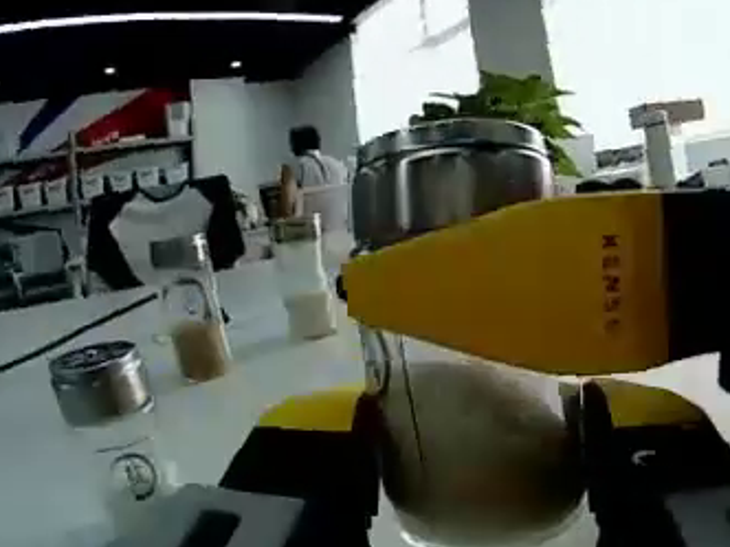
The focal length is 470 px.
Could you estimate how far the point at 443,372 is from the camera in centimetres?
9.2

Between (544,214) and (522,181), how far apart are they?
0.028 m

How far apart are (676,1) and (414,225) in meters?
2.555

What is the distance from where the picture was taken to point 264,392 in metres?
0.344

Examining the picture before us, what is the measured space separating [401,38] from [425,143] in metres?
4.037

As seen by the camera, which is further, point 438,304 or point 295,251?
point 295,251

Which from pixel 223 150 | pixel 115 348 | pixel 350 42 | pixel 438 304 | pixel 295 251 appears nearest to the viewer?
pixel 438 304

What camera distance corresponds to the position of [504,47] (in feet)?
8.614

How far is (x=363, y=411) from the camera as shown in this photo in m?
0.104

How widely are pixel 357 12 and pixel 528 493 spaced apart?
4.603 m

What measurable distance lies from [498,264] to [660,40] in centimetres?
256.6

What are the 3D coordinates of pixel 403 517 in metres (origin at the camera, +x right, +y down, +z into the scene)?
(0.006, 0.060, 0.102)

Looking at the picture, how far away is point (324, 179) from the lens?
278.5 centimetres

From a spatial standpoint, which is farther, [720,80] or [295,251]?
[720,80]

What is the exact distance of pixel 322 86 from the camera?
15.857ft

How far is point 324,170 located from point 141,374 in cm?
273.0

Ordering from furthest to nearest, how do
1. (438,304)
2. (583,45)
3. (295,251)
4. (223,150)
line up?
(223,150) > (583,45) > (295,251) > (438,304)

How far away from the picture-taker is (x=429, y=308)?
0.063m

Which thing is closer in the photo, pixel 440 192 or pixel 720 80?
pixel 440 192

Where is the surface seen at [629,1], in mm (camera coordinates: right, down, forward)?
(1379, -1453, 1858)

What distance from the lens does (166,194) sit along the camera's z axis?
1.215 metres

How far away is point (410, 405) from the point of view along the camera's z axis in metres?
0.097

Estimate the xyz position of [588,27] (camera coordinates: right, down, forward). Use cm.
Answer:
(123.8, -139.9, 213.5)
